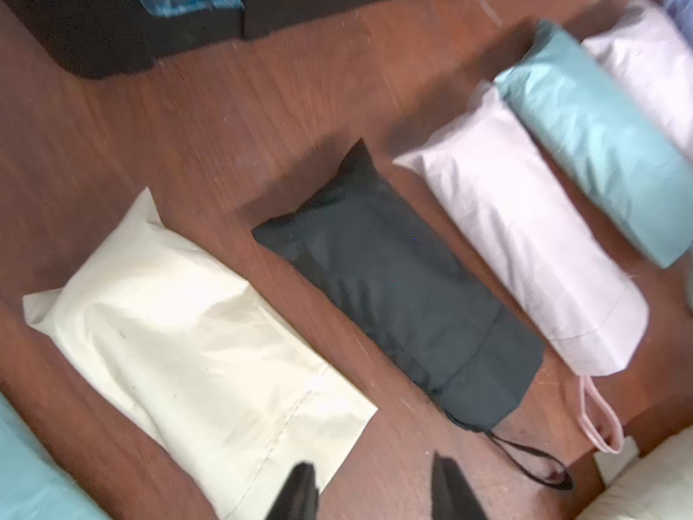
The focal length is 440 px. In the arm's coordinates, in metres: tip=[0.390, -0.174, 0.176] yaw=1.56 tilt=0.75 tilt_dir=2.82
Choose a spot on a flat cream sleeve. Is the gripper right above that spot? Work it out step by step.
Flat cream sleeve: pixel (194, 358)
Where the gripper would land: (303, 394)
Error right in the picture ≈ -0.056 m
Error up in the picture ≈ 0.018 m
Picture right, in the arm's axes = (cos(yaw), sin(yaw)) = (cos(1.56), sin(1.56)) = (0.011, 1.000)
Picture up, in the arm's axes = (-sin(yaw), cos(yaw)) = (-1.000, 0.011)
Move = error right * picture right + error up * picture up = -0.056 * (0.011, 1.000) + 0.018 * (-1.000, 0.011) = (-0.019, -0.056) m
Goal = tip + move = (0.390, -0.174) + (-0.019, -0.056) = (0.371, -0.230) m
Length of the move = sqrt((-0.019)^2 + (-0.056)^2) = 0.059 m
Lined up (within 0.02 m)? 0.059 >= 0.02, so no
